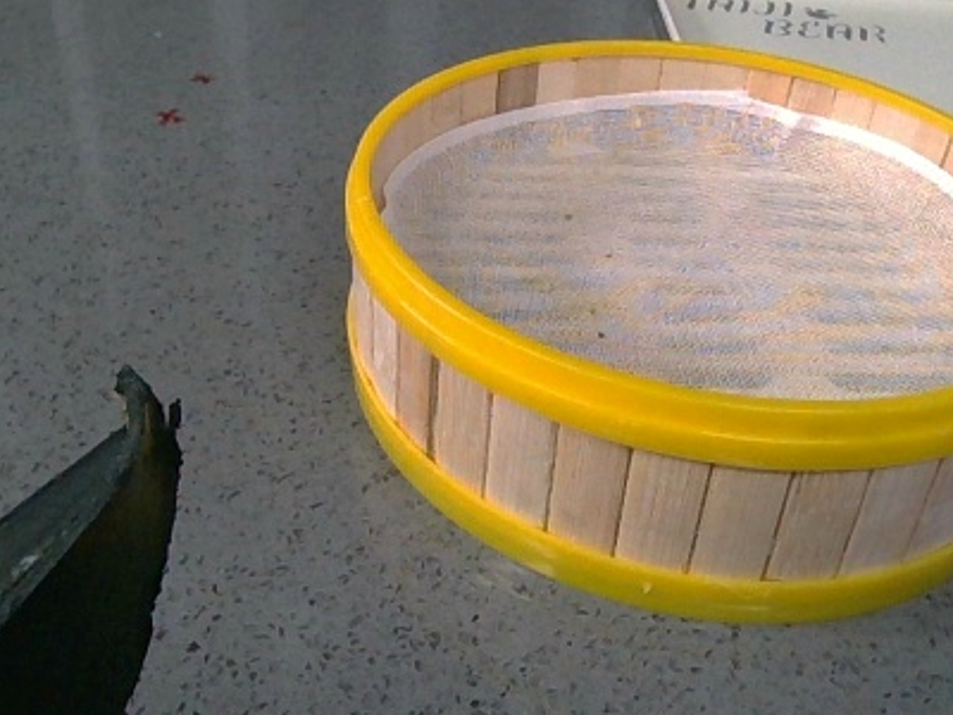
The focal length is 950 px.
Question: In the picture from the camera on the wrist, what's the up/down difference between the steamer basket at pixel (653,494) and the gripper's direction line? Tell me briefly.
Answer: Roughly 8.7 centimeters down.

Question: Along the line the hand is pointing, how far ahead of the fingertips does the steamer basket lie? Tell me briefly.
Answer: Approx. 8.1 centimeters.

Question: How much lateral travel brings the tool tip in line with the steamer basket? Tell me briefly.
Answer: About 3.1 centimeters right.

